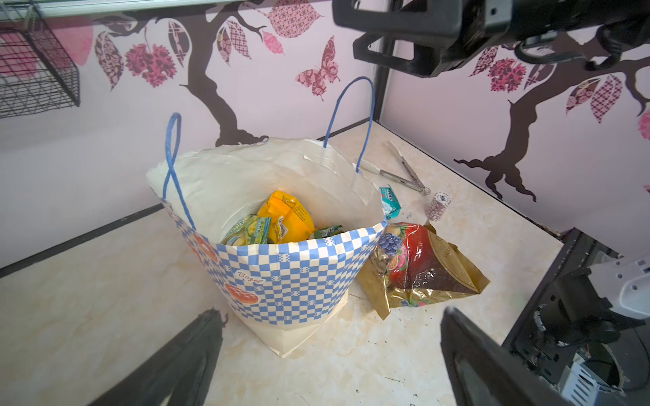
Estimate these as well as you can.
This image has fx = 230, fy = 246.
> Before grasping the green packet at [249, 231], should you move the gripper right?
no
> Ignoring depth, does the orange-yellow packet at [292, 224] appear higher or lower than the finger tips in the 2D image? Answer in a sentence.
The orange-yellow packet at [292, 224] is higher in the 2D image.
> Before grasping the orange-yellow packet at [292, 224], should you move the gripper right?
no
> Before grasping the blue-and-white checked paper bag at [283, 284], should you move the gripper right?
no
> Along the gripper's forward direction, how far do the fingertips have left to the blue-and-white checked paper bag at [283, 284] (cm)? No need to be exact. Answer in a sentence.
The remaining forward travel before the fingers are even with the blue-and-white checked paper bag at [283, 284] is 13 cm.
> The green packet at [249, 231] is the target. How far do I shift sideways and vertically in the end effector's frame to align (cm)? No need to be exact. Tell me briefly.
The gripper should go 16 cm left and 19 cm down.
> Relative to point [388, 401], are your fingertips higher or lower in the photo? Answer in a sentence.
The fingertips are higher in the photo.
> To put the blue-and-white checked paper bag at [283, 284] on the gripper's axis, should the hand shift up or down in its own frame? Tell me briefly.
Move the gripper down.
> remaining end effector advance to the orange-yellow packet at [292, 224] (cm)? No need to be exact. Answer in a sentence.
For the fingertips to be even with the orange-yellow packet at [292, 224], the arm must advance 33 cm.
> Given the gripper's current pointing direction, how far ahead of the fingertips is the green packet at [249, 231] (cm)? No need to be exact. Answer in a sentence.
The forward distance from the fingertips along the gripper's axis to the green packet at [249, 231] is 33 cm.
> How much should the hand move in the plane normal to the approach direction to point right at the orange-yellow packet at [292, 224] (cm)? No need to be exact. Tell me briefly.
Go 7 cm left and 18 cm down.
